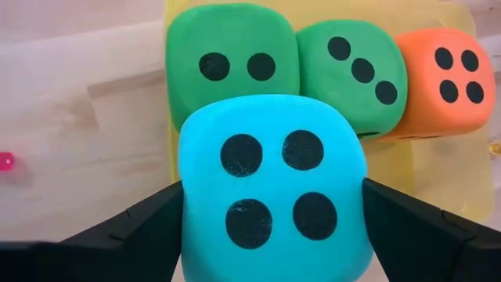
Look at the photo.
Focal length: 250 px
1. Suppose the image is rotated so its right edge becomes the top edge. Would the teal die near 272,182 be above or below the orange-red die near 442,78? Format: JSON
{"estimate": "below"}
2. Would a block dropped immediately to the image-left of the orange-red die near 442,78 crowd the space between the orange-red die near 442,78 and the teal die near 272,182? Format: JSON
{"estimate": "yes"}
